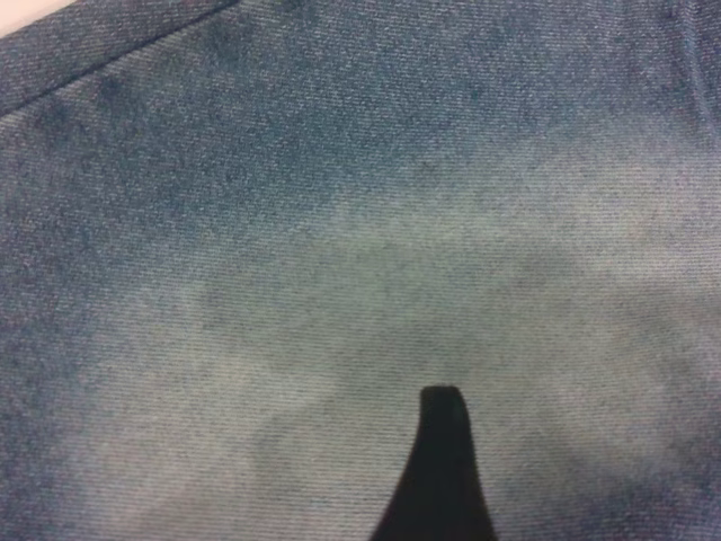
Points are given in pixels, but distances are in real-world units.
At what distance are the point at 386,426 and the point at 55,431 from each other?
7.5 cm

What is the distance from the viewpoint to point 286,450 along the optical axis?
0.159 meters

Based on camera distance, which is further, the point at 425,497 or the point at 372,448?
the point at 372,448

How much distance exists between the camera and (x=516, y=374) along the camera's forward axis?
0.165m

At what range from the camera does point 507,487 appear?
0.159 meters

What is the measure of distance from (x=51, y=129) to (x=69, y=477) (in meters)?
0.084

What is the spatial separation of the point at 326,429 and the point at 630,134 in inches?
4.14

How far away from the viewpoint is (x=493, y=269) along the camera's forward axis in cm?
17.0

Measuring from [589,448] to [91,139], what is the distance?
14.2 cm

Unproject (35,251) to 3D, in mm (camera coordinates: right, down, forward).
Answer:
(-79, -6, 167)

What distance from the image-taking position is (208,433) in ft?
0.524

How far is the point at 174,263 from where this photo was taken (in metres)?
0.168

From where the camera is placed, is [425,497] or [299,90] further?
[299,90]

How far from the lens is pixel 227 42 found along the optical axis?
0.578 feet

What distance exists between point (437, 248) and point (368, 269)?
0.059 ft

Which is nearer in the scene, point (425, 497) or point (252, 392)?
point (425, 497)

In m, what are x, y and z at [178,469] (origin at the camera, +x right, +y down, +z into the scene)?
(-0.043, 0.044, 0.158)

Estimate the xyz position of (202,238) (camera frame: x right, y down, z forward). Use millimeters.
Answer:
(-41, -10, 170)

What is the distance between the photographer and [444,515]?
0.086m

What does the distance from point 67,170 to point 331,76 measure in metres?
0.070

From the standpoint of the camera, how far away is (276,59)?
176mm
